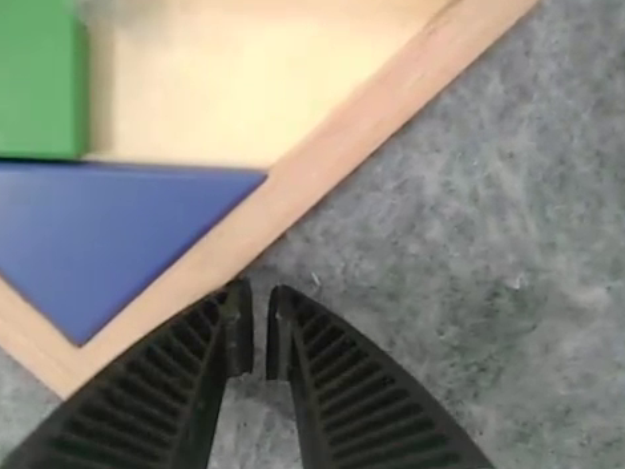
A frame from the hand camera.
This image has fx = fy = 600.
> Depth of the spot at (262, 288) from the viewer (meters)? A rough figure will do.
approximately 0.13 meters
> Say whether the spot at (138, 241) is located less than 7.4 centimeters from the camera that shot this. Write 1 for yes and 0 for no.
0
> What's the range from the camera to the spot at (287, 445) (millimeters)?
approximately 134 millimeters
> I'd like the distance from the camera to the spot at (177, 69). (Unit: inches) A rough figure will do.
approximately 4 inches
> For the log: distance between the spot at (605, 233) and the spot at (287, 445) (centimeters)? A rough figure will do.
approximately 8 centimeters
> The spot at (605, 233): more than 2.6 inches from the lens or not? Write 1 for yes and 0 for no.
1
